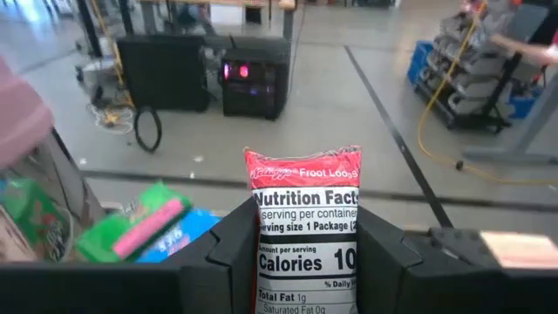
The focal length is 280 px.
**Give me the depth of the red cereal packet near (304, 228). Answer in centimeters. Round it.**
Roughly 8 cm from the viewpoint.

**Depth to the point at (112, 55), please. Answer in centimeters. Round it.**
Maybe 297 cm.

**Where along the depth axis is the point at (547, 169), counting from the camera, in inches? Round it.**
The depth is 79 in.

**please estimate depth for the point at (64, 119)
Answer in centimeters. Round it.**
219 cm or so.

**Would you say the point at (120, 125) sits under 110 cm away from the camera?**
No

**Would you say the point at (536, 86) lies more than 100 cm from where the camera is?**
Yes

